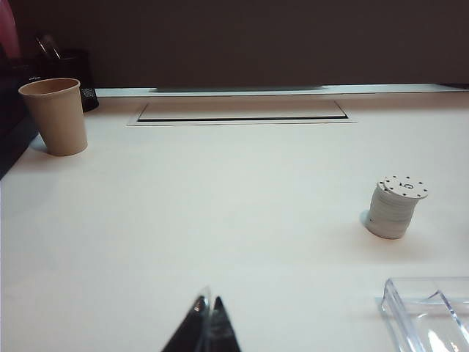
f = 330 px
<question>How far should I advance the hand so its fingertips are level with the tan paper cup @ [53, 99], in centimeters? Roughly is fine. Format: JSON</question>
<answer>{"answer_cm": 36}</answer>
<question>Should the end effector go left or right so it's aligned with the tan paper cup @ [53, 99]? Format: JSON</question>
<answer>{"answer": "left"}</answer>
